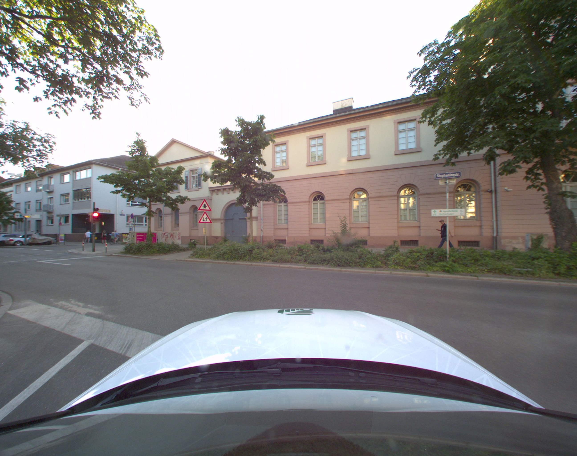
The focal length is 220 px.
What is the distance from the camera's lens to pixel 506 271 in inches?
281

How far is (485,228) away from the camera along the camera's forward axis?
40.4 ft

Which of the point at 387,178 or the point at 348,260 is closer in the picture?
the point at 348,260

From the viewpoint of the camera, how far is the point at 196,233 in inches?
849

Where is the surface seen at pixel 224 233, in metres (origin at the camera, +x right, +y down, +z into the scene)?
(-6.48, 0.61, 20.56)

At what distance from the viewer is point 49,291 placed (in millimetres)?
5817

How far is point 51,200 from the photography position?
33.5 metres

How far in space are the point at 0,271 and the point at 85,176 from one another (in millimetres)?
27119

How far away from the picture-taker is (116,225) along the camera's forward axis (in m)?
31.1

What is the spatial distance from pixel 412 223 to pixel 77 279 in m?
16.6

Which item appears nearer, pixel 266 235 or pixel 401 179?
pixel 401 179

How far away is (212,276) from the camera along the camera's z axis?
24.5 ft

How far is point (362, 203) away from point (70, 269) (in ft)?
53.5

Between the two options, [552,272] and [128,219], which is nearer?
[552,272]

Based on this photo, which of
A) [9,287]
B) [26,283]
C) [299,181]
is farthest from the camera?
[299,181]

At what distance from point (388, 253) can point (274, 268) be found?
5.22 metres

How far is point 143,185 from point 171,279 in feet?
42.8

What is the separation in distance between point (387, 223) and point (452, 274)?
733cm

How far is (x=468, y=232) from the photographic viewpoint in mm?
12807

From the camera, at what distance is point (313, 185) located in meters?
16.5

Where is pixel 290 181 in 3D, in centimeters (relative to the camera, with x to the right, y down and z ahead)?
(-15, -356, 1723)

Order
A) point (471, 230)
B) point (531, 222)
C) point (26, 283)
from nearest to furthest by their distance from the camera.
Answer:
1. point (26, 283)
2. point (531, 222)
3. point (471, 230)

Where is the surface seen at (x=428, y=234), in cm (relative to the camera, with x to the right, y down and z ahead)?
(843, 47, 1343)
